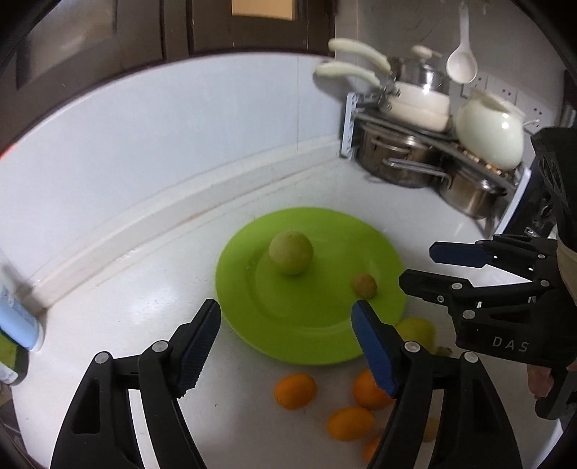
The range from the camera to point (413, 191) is 41 centimeters.
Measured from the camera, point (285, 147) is 41 centimeters away.
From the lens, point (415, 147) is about 34 centimeters away.
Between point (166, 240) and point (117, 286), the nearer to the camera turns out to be point (117, 286).
